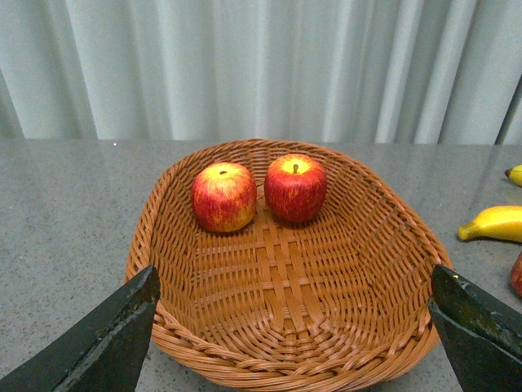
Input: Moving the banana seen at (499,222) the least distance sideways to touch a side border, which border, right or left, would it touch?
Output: right
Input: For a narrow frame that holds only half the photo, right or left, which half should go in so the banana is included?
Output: right
